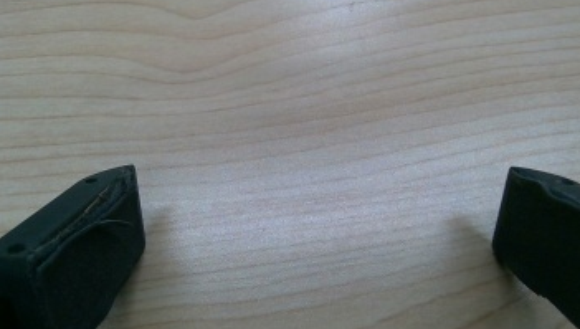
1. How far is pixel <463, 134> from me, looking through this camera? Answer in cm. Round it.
11 cm or so.
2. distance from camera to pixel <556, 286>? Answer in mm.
Pixel <556, 286> sits about 71 mm away.
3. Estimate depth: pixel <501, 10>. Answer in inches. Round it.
5 in or so.
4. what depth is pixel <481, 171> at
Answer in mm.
I'd estimate 106 mm.
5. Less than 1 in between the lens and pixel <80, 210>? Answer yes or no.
No
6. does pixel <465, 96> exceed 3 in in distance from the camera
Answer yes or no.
Yes
